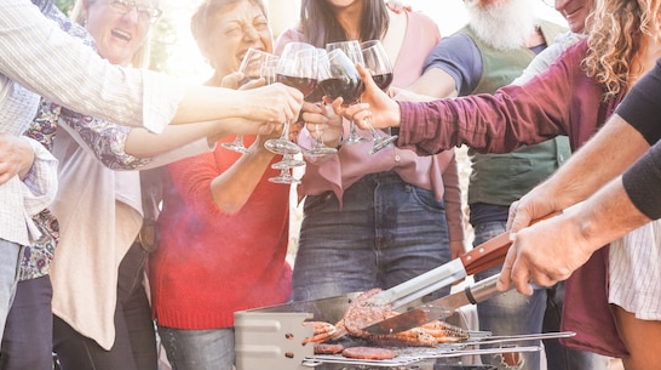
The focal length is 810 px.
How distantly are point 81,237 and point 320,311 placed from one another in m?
0.63

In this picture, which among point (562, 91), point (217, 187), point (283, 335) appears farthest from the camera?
point (217, 187)

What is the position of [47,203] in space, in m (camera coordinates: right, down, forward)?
(-0.51, 0.03, 1.46)

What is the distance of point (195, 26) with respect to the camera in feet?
7.16

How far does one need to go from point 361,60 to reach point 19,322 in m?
0.85

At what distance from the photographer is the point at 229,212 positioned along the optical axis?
2109mm

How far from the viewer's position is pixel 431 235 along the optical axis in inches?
83.8

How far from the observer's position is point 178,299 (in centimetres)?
206

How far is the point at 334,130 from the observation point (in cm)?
193

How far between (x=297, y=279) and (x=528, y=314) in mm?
616

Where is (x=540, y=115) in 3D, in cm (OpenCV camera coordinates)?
(46, -15, 175)

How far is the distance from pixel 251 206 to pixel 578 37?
96cm

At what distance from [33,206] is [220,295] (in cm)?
75

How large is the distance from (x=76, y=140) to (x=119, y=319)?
1.43ft

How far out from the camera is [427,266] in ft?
6.90

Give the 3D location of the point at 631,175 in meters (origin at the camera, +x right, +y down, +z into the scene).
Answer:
(0.38, -0.01, 1.01)

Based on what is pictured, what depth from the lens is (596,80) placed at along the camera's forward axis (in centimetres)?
163

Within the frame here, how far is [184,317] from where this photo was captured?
2059mm

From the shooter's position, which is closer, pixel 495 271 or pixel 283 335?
pixel 283 335

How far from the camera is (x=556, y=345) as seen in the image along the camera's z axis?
2.16 metres

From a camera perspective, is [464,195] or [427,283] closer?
[427,283]

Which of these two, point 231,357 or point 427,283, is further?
point 231,357

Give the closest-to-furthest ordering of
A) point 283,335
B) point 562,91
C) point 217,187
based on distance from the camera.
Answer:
point 283,335, point 562,91, point 217,187
